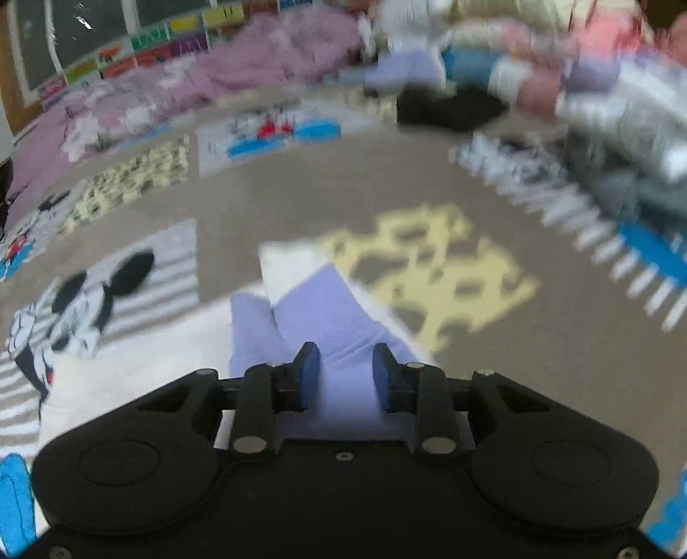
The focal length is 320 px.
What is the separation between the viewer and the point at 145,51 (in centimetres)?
92.1

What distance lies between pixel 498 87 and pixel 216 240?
24.46 inches

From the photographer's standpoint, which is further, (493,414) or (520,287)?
(520,287)

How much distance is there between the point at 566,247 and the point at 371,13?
1.398m

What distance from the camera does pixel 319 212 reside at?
288 mm

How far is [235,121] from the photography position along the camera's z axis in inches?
24.09

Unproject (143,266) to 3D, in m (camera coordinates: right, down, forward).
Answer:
(-0.188, -0.010, 0.257)

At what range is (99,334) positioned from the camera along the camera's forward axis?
7.87 inches

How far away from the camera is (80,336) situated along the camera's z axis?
7.88 inches

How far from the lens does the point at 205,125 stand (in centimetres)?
64.4

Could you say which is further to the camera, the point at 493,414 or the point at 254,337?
the point at 254,337

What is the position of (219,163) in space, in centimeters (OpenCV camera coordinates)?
(-18.4, -16.6, 42.4)

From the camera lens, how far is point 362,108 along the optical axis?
0.549m

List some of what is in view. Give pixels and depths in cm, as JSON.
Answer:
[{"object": "black garment", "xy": [447, 110], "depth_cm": 40.9}, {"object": "lavender garment", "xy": [318, 310], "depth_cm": 16.5}]

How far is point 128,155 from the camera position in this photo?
623 millimetres

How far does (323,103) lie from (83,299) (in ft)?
1.916

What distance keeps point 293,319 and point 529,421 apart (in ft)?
0.412

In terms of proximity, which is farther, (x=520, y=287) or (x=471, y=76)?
(x=471, y=76)
